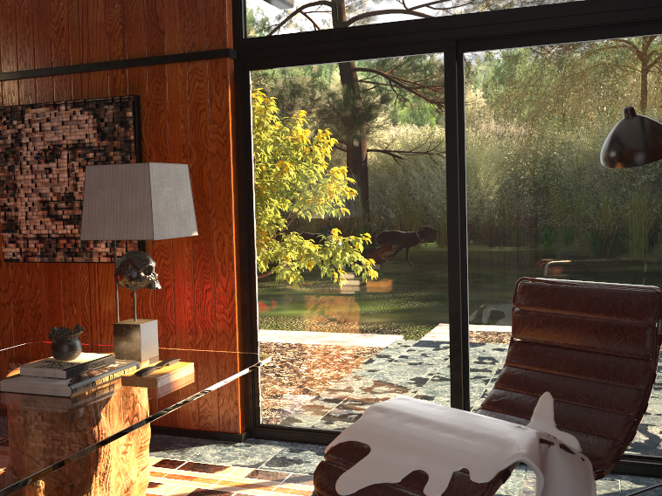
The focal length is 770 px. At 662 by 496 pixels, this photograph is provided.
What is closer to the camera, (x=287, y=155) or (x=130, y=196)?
(x=130, y=196)

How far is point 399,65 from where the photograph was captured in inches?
142

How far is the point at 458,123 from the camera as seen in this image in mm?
3571

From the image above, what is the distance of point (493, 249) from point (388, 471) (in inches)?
62.3

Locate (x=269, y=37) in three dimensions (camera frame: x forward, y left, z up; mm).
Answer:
(3793, 304, 1041)

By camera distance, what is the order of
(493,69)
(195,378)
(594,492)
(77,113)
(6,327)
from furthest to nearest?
(6,327), (77,113), (493,69), (195,378), (594,492)

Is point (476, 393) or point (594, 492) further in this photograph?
point (476, 393)

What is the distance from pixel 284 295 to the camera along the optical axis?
12.7 ft

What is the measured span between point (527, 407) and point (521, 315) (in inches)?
14.9

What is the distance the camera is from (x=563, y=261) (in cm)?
347

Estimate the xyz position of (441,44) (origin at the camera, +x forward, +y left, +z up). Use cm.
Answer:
(353, -50, 93)

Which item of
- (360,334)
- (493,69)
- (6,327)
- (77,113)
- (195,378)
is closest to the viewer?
(195,378)

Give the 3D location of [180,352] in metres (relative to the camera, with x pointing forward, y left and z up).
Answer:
(3.02, 0.59, -0.41)

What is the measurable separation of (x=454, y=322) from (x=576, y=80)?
1201 mm

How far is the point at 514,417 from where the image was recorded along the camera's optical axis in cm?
283

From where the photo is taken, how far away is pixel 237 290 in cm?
390

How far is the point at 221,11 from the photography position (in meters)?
3.80

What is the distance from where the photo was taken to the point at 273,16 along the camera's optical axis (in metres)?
3.80

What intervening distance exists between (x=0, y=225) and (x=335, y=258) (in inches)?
78.9

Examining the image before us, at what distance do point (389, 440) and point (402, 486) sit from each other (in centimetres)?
20

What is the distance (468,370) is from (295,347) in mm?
856

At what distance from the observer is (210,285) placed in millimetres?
3928

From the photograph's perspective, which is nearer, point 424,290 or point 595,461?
point 595,461
